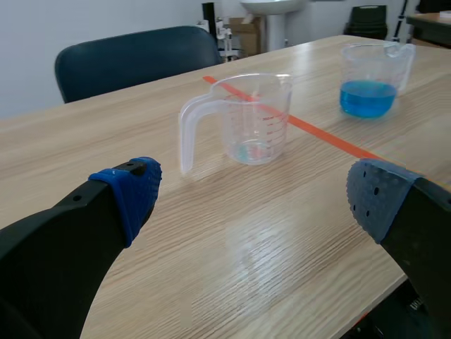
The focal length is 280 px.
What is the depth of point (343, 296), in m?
0.196
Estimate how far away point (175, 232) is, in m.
0.257
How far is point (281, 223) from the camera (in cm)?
25.6
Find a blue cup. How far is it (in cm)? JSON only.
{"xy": [373, 71], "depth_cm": 36.3}
